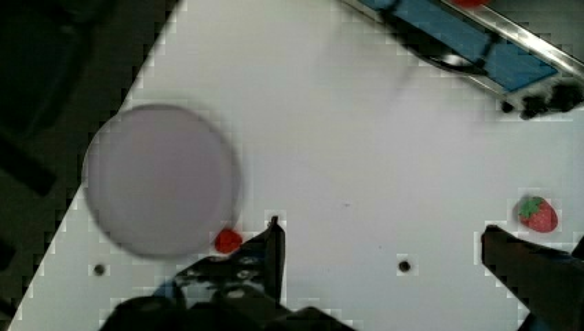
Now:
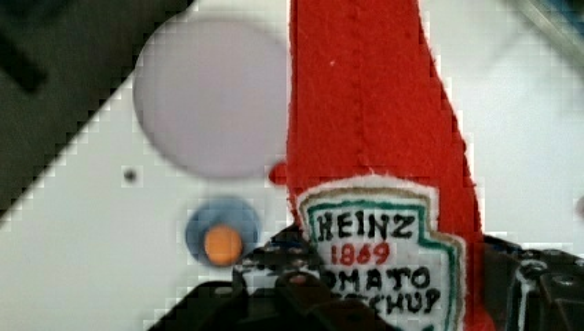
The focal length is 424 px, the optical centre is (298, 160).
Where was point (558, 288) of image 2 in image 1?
on the gripper
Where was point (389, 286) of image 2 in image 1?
out of view
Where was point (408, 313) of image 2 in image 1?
out of view
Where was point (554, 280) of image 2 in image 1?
on the gripper
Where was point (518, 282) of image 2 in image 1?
on the gripper
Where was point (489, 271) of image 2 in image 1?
on the gripper
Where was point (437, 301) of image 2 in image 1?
out of view
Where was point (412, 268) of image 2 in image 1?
out of view
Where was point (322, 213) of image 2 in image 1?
moved
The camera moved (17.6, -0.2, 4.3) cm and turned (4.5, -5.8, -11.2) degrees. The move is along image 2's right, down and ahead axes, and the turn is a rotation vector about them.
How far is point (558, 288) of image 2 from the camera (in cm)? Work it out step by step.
In image 1: it moves with the camera, so can't triangulate
Depth ≈ 10.5 cm
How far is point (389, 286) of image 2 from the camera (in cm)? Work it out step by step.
In image 1: out of view, so can't triangulate
Depth ≈ 13.1 cm
